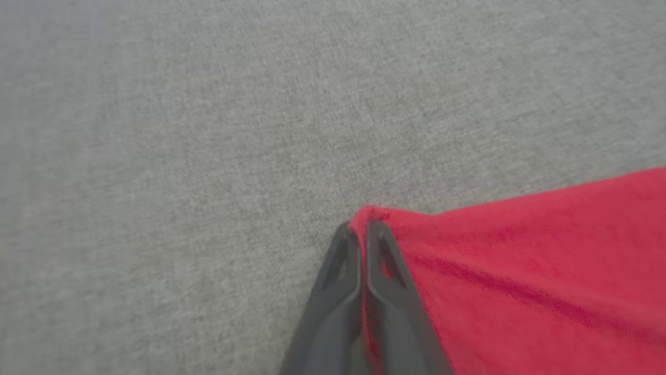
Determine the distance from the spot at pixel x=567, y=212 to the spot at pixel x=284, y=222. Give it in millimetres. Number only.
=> 74
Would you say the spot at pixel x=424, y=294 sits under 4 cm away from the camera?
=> No.
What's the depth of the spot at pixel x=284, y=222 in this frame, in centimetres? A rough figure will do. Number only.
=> 9
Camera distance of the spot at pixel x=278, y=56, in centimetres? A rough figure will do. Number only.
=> 13
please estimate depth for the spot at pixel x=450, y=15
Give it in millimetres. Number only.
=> 135
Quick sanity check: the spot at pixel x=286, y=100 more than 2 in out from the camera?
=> Yes.
